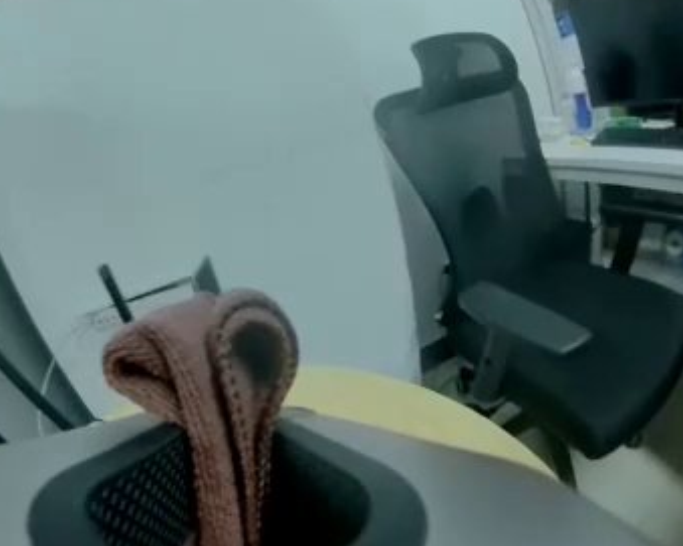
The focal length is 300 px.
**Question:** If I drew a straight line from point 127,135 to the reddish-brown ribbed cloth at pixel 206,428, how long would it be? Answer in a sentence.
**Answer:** That's roughly 615 millimeters.

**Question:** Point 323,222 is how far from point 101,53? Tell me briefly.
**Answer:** Approximately 592 millimeters.

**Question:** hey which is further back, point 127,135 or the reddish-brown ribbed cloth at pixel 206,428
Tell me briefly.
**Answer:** Farther: point 127,135

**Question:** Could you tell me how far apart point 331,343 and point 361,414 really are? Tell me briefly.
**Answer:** Roughly 473 millimeters.

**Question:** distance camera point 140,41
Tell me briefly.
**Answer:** Close to 401 millimeters.

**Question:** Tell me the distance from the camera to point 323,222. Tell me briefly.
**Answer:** About 670 millimeters from the camera.

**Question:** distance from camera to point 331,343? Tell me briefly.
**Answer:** Looks like 774 millimeters.

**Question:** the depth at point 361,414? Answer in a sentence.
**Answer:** Its depth is about 305 millimeters.

